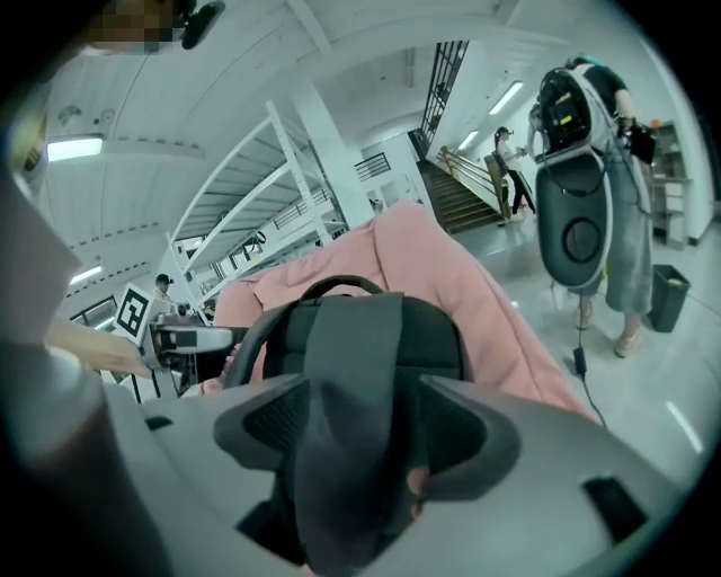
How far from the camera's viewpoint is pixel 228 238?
144.8cm

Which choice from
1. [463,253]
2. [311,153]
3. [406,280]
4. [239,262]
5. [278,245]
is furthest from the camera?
[239,262]

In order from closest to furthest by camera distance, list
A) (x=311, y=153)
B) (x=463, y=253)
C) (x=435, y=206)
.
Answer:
(x=463, y=253) → (x=311, y=153) → (x=435, y=206)

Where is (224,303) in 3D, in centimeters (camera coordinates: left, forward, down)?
(40.3, 42.8, 3.8)

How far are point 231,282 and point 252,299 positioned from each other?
11.5 cm

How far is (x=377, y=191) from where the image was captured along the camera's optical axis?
5845mm

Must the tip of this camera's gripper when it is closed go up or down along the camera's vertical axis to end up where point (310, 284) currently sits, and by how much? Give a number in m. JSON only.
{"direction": "up", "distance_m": 0.068}

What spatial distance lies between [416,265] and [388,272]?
3.31 inches

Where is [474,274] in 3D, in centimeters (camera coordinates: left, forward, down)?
(-17.8, 23.4, -2.5)

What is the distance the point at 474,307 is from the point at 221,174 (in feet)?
6.01

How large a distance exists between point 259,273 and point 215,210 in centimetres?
182.0

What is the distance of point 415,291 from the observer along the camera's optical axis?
305mm

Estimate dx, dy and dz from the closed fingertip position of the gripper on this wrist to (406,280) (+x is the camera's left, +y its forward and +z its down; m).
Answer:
(-0.098, 0.222, -0.074)

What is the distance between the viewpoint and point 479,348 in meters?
0.18

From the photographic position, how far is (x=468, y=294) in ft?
0.74

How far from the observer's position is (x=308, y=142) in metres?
1.25

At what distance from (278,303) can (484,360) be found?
0.45 metres

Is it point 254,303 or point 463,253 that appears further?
point 254,303

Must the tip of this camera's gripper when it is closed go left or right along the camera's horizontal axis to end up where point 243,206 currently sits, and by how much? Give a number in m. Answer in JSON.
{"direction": "left", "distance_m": 0.854}

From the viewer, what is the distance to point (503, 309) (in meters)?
0.19

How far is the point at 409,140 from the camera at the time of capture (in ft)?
18.50

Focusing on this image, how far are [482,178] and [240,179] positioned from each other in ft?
13.89

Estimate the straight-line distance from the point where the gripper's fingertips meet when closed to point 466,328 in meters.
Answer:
0.18

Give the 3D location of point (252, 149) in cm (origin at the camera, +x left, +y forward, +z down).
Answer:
(83.8, 97.0, -110.7)

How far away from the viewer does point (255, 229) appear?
5.591 feet

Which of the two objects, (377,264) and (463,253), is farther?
(377,264)
